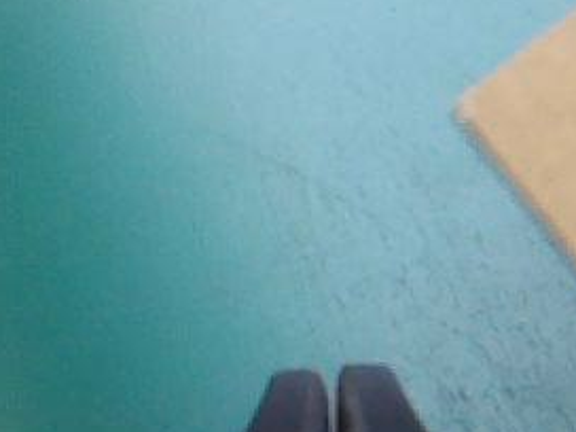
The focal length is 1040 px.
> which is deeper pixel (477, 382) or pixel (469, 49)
Pixel (469, 49).
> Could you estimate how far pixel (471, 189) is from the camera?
15.9 inches.
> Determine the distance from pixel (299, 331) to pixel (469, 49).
5.6 inches.
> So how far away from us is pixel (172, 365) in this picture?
15.2 inches.
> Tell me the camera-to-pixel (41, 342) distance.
15.8 inches.
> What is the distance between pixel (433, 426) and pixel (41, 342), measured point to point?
5.9 inches.
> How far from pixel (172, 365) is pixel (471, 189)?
5.2 inches.
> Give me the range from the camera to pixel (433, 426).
14.2 inches.
